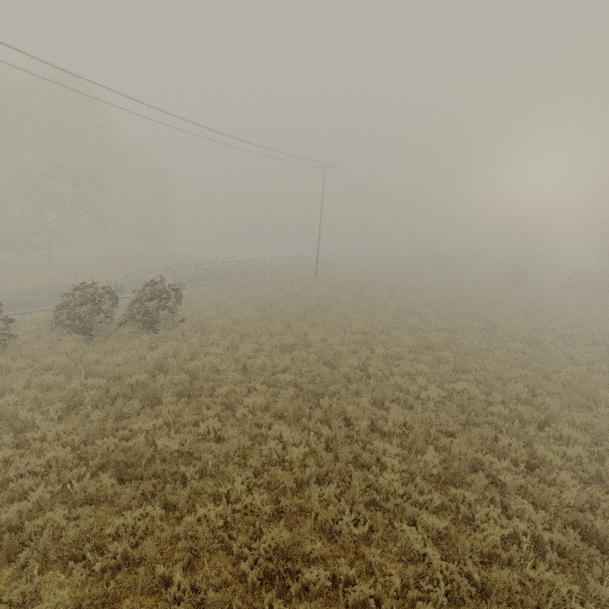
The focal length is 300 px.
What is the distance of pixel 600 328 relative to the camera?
811 inches

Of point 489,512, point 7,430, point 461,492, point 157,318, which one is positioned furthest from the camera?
point 157,318

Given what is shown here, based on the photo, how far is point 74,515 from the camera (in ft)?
18.5

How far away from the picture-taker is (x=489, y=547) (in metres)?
5.63

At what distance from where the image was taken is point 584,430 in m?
9.53

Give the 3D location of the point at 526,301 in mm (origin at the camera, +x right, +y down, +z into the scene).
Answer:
(20420, -306, 27984)

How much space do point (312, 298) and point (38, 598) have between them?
20609mm

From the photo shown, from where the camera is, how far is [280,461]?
743 centimetres

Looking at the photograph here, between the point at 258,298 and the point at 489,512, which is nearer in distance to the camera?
the point at 489,512

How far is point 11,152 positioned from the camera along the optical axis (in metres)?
25.9

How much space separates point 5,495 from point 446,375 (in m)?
12.4

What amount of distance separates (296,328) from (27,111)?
101 feet

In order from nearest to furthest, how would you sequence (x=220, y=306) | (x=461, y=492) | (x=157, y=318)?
(x=461, y=492) → (x=157, y=318) → (x=220, y=306)

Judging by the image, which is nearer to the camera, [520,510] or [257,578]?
[257,578]

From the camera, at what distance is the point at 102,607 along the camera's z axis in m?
4.41

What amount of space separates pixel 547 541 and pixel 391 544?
2.95 metres

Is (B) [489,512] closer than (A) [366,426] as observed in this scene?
Yes

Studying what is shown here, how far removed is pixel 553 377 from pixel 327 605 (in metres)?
12.6

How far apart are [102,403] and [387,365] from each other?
10523mm

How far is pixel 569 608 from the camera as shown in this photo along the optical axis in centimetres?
479

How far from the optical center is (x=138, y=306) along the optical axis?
14.7m
